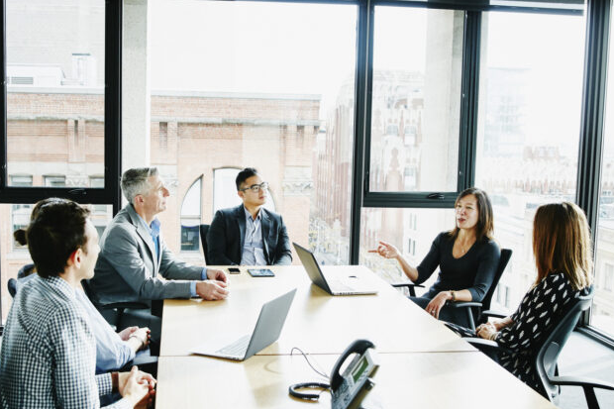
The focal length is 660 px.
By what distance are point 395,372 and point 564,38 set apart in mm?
4582

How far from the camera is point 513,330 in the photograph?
297 cm

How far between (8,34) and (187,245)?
7.35 feet

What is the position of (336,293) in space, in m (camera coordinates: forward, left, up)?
(3.63, -0.16, -0.49)

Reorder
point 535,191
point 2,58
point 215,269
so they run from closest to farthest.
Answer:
point 215,269
point 2,58
point 535,191

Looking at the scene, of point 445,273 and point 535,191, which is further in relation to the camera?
point 535,191

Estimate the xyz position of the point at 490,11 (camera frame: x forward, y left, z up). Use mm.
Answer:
(5801, -1584, 1671)

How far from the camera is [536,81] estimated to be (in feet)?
19.7

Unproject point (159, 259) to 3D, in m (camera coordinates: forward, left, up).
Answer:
(4.00, 0.91, -0.34)

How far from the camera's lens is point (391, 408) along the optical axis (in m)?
2.08

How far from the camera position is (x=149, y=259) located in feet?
12.1

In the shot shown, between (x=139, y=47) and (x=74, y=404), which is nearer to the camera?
(x=74, y=404)

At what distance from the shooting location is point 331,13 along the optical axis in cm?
553

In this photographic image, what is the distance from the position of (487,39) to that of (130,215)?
3.70 meters

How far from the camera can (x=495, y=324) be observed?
11.5ft

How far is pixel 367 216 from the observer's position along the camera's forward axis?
5776 millimetres

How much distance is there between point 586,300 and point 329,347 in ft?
3.55

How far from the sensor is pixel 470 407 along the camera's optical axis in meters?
2.12

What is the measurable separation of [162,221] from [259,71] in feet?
4.98

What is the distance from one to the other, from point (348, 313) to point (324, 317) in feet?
0.51

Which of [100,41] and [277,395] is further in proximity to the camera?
[100,41]

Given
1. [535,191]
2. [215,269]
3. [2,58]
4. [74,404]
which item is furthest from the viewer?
[535,191]

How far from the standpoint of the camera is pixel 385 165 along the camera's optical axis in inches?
227
